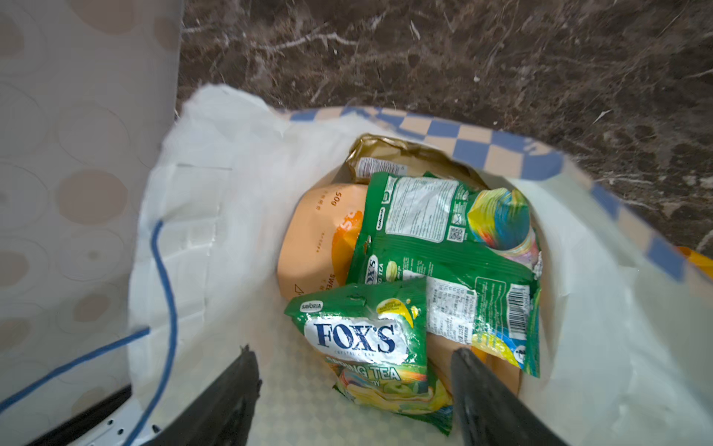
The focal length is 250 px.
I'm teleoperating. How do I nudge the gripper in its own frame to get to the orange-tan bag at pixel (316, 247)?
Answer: Move 3.9 cm left, 5.2 cm down and 15.7 cm forward.
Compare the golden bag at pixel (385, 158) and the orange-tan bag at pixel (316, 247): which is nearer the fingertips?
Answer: It's the orange-tan bag.
